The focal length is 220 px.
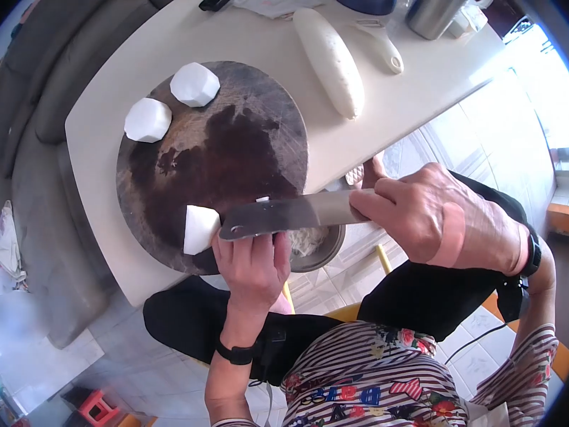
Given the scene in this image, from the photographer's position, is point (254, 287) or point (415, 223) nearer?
point (415, 223)

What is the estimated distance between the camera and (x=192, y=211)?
0.770 feet

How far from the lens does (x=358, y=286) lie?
775 millimetres

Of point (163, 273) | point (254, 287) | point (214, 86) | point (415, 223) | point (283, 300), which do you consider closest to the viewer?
point (415, 223)

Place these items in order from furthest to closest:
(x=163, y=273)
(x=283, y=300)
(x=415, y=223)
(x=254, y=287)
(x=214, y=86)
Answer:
(x=283, y=300) > (x=163, y=273) > (x=214, y=86) > (x=254, y=287) > (x=415, y=223)

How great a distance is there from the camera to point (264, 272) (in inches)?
8.64

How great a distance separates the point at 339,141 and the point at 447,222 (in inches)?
7.59

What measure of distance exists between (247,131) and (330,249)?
0.55 metres

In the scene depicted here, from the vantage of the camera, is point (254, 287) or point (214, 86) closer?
point (254, 287)

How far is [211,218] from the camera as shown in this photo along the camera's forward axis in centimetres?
24.9

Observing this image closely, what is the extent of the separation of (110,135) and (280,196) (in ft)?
1.32

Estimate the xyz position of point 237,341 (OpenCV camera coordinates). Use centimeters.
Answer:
(-6.3, 17.8, 26.3)

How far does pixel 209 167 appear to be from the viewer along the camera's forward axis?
271mm

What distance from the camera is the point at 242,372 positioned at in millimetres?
275

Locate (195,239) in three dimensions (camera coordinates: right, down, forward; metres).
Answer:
(-0.101, 0.030, 0.235)

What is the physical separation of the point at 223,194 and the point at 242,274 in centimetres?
10.7

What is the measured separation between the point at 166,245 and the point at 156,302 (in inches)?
5.33

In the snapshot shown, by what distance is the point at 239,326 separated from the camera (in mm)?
262

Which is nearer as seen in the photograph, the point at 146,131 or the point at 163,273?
the point at 146,131

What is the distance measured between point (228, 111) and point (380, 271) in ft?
2.50

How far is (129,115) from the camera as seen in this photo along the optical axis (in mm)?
234

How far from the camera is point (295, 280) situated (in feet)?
2.61

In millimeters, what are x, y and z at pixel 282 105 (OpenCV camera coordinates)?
(-1, -134, 248)
